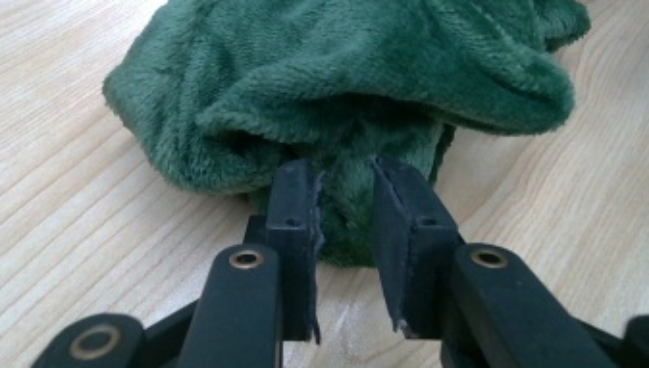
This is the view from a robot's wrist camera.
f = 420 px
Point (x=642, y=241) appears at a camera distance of 14.8 cm.
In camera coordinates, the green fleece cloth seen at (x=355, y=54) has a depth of 10.0 cm.
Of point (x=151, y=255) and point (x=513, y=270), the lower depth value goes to point (x=513, y=270).
